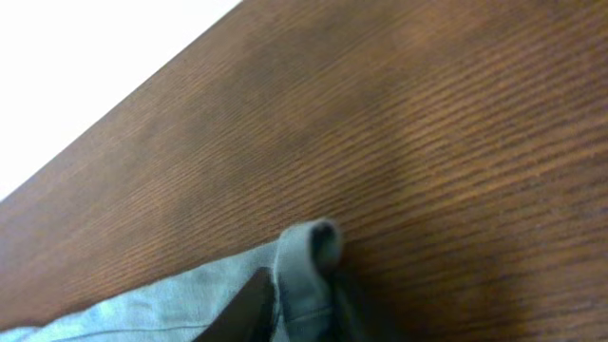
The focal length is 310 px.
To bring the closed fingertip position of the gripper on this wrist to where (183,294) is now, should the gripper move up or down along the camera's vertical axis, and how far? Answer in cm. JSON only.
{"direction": "down", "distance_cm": 1.9}

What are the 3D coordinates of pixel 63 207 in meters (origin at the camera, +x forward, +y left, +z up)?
(0.225, 0.175, -0.028)

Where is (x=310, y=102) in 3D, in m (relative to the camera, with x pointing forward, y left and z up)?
(0.127, -0.004, 0.028)

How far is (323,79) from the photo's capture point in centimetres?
12.7

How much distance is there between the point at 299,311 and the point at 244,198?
5.7 cm

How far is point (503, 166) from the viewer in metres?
0.085

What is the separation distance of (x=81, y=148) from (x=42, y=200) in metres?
0.060

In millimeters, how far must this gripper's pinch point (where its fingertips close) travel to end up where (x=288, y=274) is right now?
6

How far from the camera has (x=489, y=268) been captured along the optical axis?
0.080 metres

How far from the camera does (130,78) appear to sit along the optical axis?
0.680 feet

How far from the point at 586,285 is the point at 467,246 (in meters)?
0.025

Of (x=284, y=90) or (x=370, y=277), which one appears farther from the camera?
(x=284, y=90)

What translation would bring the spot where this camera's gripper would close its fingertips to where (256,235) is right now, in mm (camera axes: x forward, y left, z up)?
(29, 18, 9)

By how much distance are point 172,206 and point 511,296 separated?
14.4 centimetres

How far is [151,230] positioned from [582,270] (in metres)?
0.170

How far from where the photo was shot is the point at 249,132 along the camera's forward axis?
14.1cm

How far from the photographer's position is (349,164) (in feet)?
0.362

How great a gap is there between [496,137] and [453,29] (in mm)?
41

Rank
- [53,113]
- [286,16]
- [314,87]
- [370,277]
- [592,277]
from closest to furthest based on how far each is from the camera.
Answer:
[592,277] < [370,277] < [314,87] < [286,16] < [53,113]

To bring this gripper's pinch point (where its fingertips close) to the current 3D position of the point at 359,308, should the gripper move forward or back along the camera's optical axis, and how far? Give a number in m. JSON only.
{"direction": "back", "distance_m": 0.028}

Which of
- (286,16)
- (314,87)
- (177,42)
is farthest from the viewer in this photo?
(177,42)

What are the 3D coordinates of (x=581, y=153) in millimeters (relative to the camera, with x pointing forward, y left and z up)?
(77, -71, 4)

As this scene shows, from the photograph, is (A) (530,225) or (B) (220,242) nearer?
(A) (530,225)

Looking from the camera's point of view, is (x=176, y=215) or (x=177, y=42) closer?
(x=176, y=215)

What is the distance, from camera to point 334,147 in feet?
0.379

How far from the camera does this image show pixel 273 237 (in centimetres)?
11.9

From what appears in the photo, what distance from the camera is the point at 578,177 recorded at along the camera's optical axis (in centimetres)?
7.6
